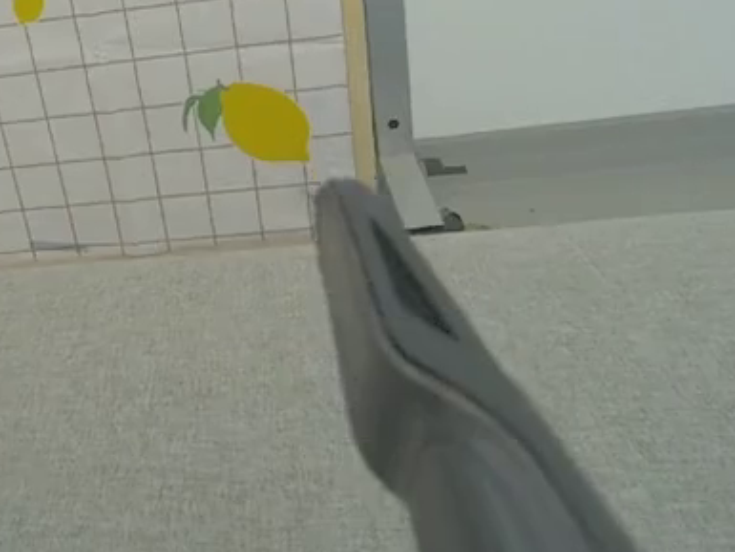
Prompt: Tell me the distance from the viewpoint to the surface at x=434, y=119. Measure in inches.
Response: 43.3 inches

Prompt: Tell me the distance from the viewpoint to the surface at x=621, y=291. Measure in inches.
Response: 15.1 inches

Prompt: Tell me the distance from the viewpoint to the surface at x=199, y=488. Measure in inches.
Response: 11.5 inches

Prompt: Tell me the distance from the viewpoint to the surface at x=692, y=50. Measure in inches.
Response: 42.7 inches

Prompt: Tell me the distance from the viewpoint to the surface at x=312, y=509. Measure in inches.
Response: 11.3 inches

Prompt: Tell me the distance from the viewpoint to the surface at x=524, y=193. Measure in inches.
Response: 44.6 inches

